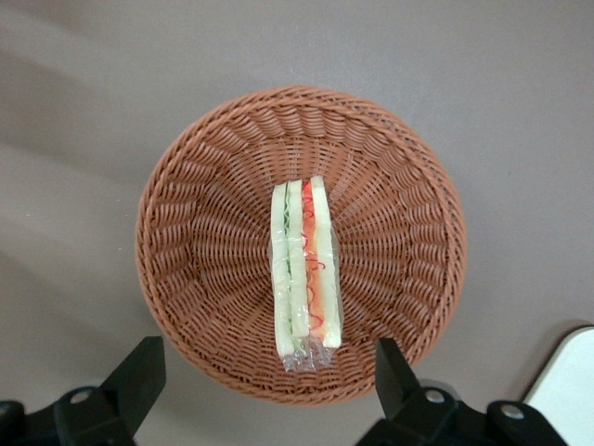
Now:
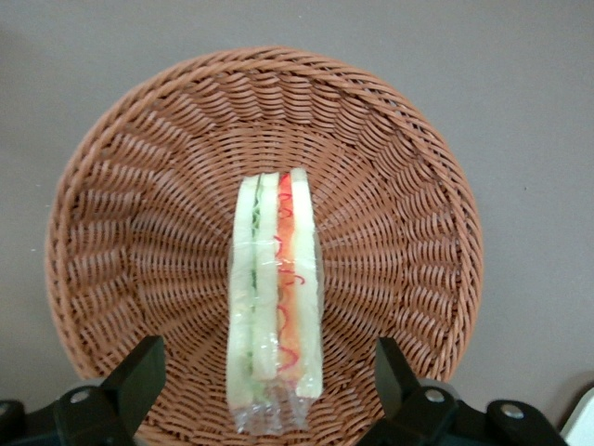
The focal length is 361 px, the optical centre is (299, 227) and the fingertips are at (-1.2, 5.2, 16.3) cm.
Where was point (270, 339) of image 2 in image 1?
[303, 309]
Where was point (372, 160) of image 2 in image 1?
[376, 161]
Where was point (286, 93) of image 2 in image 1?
[302, 118]
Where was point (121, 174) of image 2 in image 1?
[182, 190]
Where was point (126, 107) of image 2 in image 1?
[183, 142]
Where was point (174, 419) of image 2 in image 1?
[238, 367]
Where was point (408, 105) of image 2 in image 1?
[400, 123]
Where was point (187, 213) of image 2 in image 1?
[232, 214]
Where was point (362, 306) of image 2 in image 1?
[374, 277]
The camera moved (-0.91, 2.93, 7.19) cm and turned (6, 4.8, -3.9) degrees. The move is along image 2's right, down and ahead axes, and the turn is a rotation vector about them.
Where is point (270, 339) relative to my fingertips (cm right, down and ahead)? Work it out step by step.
Same point in image 1: (303, 309)
Lens distortion: small
With the camera's turn undone = (303, 309) rotated by (-6, -4.8, 3.9) degrees = (265, 349)
Shift in y = 349 - 339 = 10 px
Pixels from centre = 349 - 227 = 122 px
Depth = (focal length · move down - pixels from centre · move ahead) / shift = (361 · 2.93 - 122 · 7.19) / 10 = (1057.73 - 877.18) / 10 = 180.55 / 10 = 18.1 cm
Right of the camera = (x - centre x) · depth / focal length = (270 - 299) · 18.1 / 361 = -1.5 cm
Down from the camera = (y - centre y) · depth / focal length = (339 - 227) · 18.1 / 361 = 5.6 cm
Offset = (right, down, depth) - fingertips = (-1.5, 5.6, 18.1) - (-1.2, 5.2, 16.3) = (-0.3, 0.4, 1.8) cm
Would the fingertips close on that exact spot? no
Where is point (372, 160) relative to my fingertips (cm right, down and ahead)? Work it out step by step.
Same point in image 1: (376, 161)
Lens distortion: small
With the camera's turn undone = (376, 161) rotated by (-6, -4.8, 3.9) degrees = (347, 204)
Shift in y = 204 - 160 = 44 px
Pixels from centre = 204 - 227 = -23 px
Depth = (focal length · move down - pixels from centre · move ahead) / shift = (361 · 2.93 - (-23) · 7.19) / 44 = (1057.73 - (-165.37)) / 44 = 1223.1 / 44 = 27.8 cm
Right of the camera = (x - centre x) · depth / focal length = (372 - 299) · 27.8 / 361 = 5.6 cm
Down from the camera = (y - centre y) · depth / focal length = (160 - 227) · 27.8 / 361 = -5.2 cm
Offset = (right, down, depth) - fingertips = (5.6, -5.2, 27.8) - (-1.2, 5.2, 16.3) = (6.8, -10.4, 11.5) cm
Would the fingertips close on that exact spot? no
